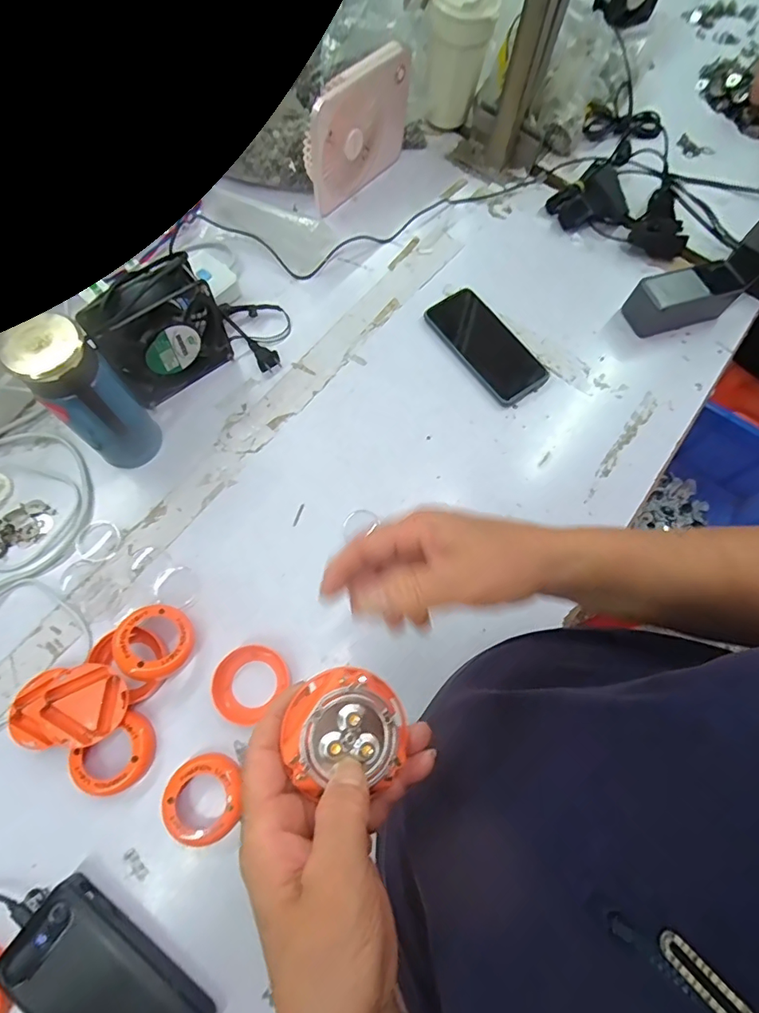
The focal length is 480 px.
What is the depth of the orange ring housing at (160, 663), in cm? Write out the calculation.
Edges: (111, 642), (195, 642)
Real size across the view: about 7.6 cm
Size in pixels = 195 - 111 = 84 px
Depth = focal length * real size / size in pixels = 480 * 7.6 / 84 = 43.4 cm
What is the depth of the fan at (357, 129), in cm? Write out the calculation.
Edges: (395, 41), (322, 216)
Real size across the view: about 23.9 cm
Size in pixels = sqrt((395 - 322)^2 + (216 - 41)^2) = 190 px
Depth = focal length * real size / size in pixels = 480 * 23.9 / 190 = 60.4 cm
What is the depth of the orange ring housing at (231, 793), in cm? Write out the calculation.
Edges: (200, 754), (200, 847)
Real size across the view: about 8.0 cm
Size in pixels = 847 - 754 = 93 px
Depth = focal length * real size / size in pixels = 480 * 8.0 / 93 = 41.3 cm
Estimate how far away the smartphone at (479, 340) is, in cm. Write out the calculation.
Edges: (443, 299), (528, 394)
Real size across the view: about 15.3 cm
Size in pixels = sqrt((528 - 443)^2 + (394 - 299)^2) = 127 px
Depth = focal length * real size / size in pixels = 480 * 15.3 / 127 = 57.8 cm
